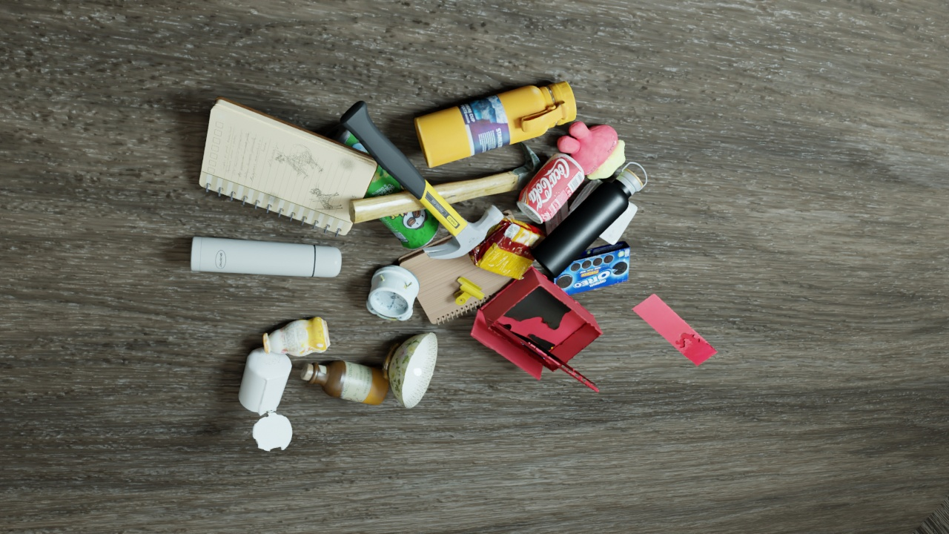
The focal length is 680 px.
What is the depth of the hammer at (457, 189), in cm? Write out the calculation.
Edge pixels: (354, 222), (539, 159)
True size across the view ≈ 29.7 cm
Apparent size = √((539 − 354)² + (222 − 159)²) = 195 px
Depth = focal length × true size / apparent size = 680 × 29.7 / 195 = 103.6 cm
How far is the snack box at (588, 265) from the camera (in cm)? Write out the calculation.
Edge pixels: (553, 280), (629, 260)
True size across the view ≈ 14.6 cm
Apparent size = √((629 − 553)² + (280 − 260)²) = 79 px
Depth = focal length × true size / apparent size = 680 × 14.6 / 79 = 125.7 cm
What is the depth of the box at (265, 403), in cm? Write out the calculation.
Edge pixels: (262, 348), (263, 450)
True size across the view ≈ 17.9 cm
Apparent size = √((263 − 262)² + (450 − 348)²) = 102 px
Depth = focal length × true size / apparent size = 680 × 17.9 / 102 = 119.3 cm
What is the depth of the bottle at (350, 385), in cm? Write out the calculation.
Edge pixels: (301, 371), (388, 390)
True size across the view ≈ 16.4 cm
Apparent size = √((388 − 301)² + (390 − 371)²) = 89 px
Depth = focal length × true size / apparent size = 680 × 16.4 / 89 = 125.3 cm
